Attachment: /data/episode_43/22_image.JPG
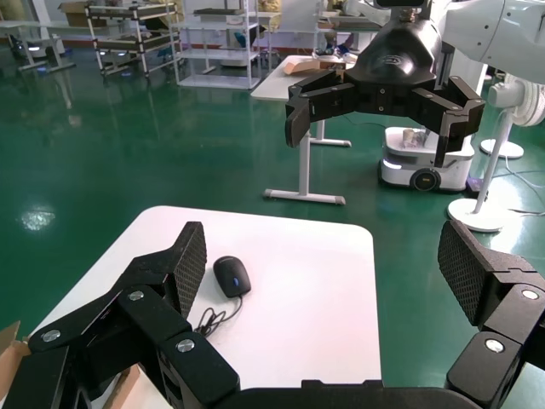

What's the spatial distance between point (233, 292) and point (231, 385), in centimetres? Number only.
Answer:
61.9
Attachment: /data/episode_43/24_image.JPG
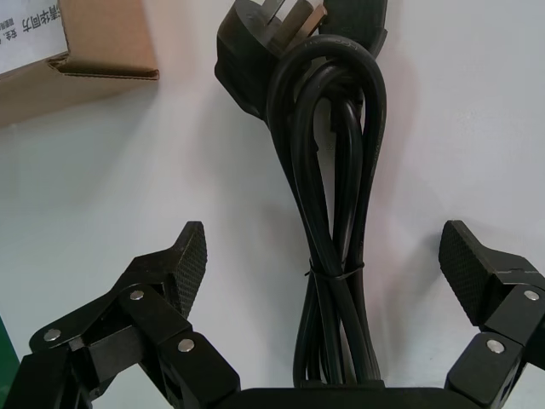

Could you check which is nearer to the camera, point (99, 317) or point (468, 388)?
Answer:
point (468, 388)
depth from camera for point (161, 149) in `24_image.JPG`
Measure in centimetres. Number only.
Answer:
20.4
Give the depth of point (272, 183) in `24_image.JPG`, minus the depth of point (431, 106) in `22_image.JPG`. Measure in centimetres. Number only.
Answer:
-28.0
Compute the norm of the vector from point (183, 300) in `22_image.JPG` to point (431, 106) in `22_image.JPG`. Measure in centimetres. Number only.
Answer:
43.6
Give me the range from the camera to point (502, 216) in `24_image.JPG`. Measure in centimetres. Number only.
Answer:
14.5
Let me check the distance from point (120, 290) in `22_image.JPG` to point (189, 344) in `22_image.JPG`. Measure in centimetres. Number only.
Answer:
3.6
